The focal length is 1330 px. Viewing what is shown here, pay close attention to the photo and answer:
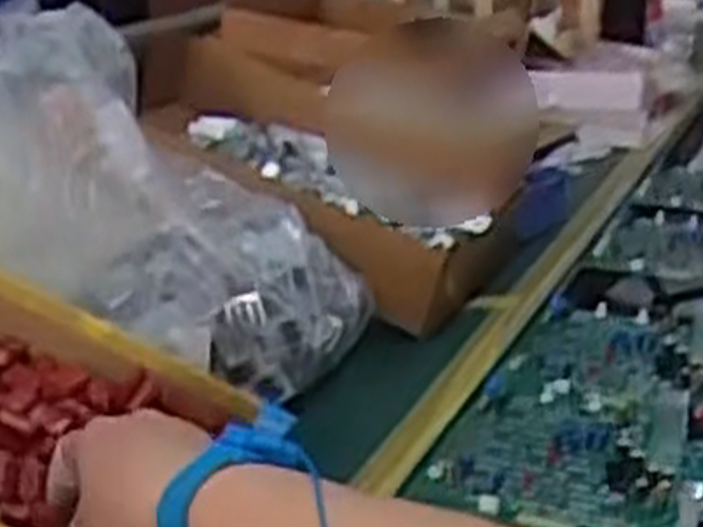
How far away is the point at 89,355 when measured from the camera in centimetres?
76.7

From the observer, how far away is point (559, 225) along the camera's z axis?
134.5 centimetres

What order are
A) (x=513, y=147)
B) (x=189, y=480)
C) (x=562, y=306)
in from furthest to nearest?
(x=513, y=147)
(x=562, y=306)
(x=189, y=480)

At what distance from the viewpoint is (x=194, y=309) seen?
0.822 meters

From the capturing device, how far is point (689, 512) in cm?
76.1

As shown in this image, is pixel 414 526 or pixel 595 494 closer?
pixel 414 526

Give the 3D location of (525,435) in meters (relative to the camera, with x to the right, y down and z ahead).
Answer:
(0.116, 0.114, 0.876)

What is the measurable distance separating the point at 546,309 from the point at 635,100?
3.019ft

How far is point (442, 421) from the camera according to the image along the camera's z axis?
0.913 m

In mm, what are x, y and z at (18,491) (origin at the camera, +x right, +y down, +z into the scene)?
(-160, 110, 651)

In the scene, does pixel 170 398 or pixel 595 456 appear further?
pixel 595 456

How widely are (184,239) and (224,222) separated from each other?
0.364 ft

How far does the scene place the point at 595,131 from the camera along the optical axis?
178.5 cm

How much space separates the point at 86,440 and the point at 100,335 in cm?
16.8

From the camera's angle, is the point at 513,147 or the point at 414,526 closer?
the point at 414,526

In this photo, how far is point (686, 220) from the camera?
1.430 meters

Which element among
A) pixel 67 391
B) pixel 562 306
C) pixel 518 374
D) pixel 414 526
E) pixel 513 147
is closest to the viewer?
pixel 414 526

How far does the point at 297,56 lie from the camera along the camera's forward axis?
1.686 metres

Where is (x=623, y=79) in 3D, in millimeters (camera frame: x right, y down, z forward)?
(423, -286, 2036)

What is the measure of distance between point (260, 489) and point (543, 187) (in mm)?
878

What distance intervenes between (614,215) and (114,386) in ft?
2.690

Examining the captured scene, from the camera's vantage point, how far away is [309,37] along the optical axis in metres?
1.648

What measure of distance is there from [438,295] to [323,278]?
0.145 m
